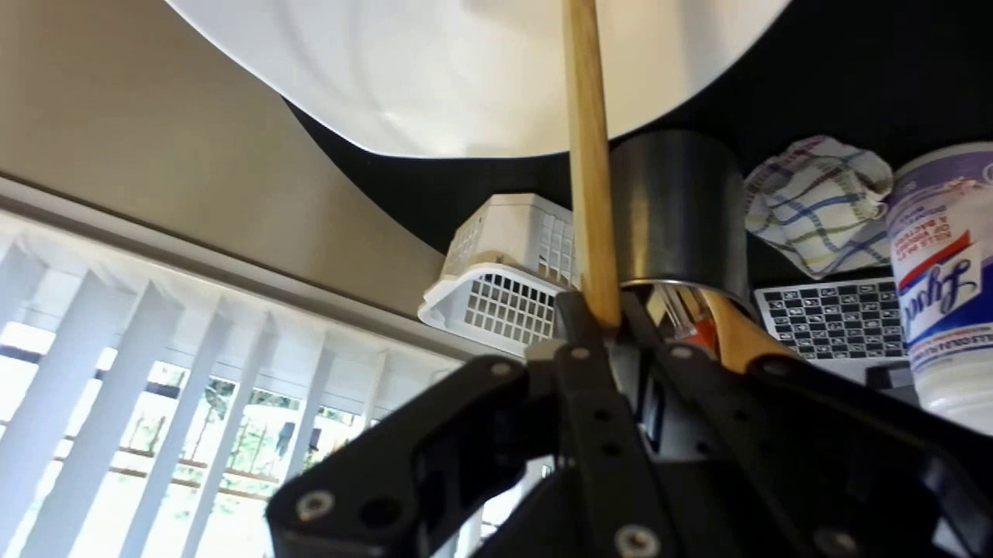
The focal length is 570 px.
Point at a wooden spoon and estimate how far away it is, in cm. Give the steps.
Pixel: (588, 140)
Edges: (570, 166), (609, 163)
Apparent size = √((609 - 570)² + (166 - 163)²) = 39 px
True size ≈ 1.1 cm
Distance = focal length · true size / apparent size = 570 · 1.1 / 39 = 16.1 cm
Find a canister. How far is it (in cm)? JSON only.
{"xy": [943, 287], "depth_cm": 42.0}
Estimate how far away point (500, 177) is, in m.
0.59
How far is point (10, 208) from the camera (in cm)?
60.1
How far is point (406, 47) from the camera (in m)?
0.34
